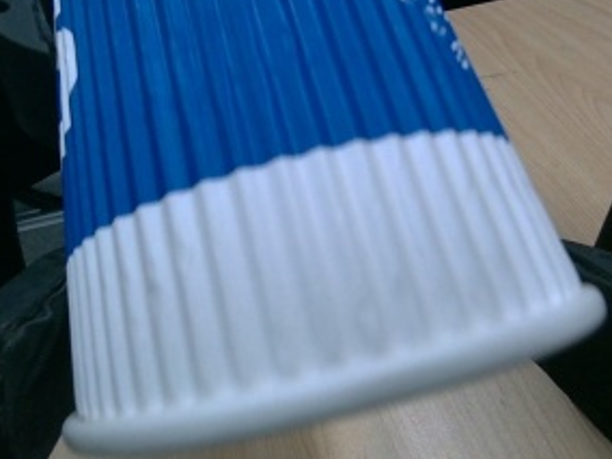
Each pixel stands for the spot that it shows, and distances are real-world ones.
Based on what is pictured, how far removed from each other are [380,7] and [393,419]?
0.165m

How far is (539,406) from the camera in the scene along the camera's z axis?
184mm

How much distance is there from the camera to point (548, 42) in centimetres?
41.2

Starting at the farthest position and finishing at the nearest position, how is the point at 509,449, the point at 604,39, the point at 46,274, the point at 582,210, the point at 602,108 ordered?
the point at 604,39 > the point at 602,108 > the point at 582,210 > the point at 509,449 > the point at 46,274

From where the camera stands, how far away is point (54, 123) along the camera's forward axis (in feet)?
0.251

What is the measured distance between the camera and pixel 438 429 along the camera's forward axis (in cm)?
18.1

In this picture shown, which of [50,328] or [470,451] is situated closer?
[50,328]

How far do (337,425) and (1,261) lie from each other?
0.383 m

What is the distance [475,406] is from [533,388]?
25mm

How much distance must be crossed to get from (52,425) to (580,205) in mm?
273

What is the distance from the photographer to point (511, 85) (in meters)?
0.366

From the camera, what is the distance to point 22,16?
70mm

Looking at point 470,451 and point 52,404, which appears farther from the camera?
point 470,451

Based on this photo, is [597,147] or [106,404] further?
[597,147]

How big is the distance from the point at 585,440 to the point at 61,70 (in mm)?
199

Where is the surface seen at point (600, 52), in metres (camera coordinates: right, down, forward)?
(0.235, -0.142, 0.386)

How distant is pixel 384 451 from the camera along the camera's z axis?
0.176m

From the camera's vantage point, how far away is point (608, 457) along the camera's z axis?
0.554ft

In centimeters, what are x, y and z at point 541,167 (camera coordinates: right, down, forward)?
(14.2, -3.8, 29.0)

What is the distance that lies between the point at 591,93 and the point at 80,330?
38.3 cm

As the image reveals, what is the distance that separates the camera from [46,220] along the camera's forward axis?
1.267 m

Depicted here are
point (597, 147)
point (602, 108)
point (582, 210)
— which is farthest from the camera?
point (602, 108)

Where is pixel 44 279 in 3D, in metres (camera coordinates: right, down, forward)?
(-0.041, 0.008, 0.072)
